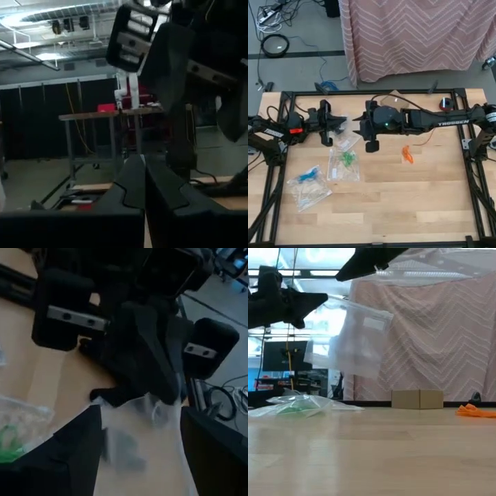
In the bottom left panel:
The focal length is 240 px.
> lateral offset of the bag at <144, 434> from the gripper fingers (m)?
right: 0.040
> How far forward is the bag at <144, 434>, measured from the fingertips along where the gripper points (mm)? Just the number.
272
